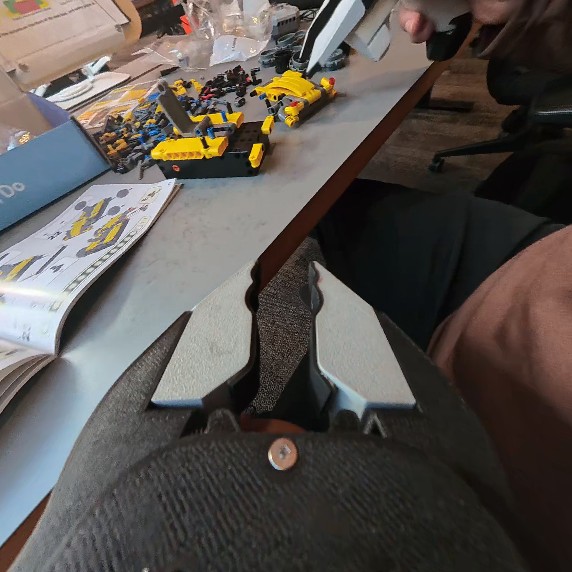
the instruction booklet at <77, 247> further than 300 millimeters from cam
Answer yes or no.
no
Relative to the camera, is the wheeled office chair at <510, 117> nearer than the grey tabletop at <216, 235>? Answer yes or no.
no
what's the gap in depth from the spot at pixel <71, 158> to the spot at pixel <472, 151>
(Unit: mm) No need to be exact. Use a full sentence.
Compared with the spot at pixel <71, 158>, the spot at pixel <472, 151> is farther from the lens by 761 millimeters.
